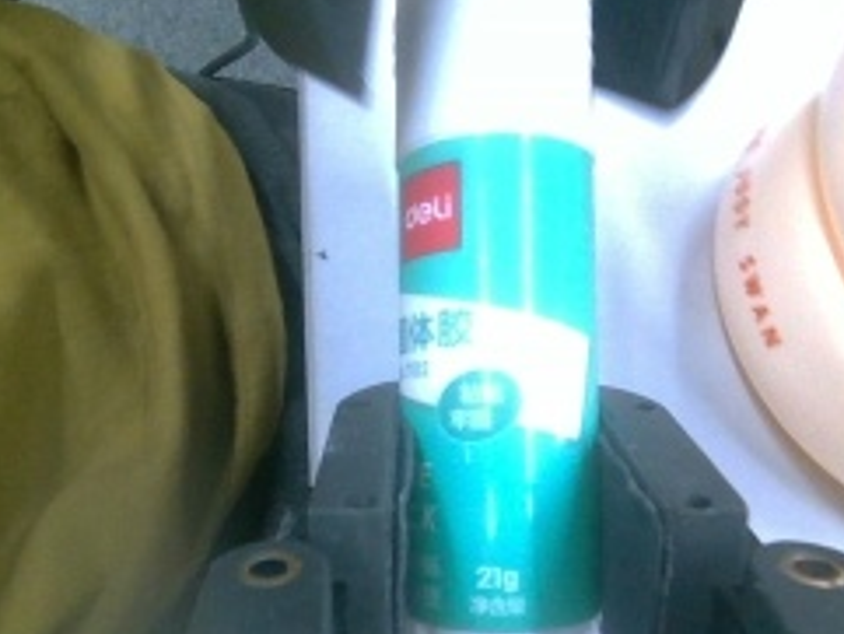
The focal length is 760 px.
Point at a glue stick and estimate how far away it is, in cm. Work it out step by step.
Pixel: (492, 33)
Opposite edges: (404, 370), (596, 367)
Size in the image = sqrt((596 - 404)**2 + (370 - 367)**2) = 192 px
True size ~ 2.0 cm
Distance from the camera = focal length * true size / size in the image = 760 * 2.0 / 192 = 7.9 cm
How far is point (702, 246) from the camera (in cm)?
16.4
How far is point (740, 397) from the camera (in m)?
0.15
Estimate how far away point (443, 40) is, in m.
0.08
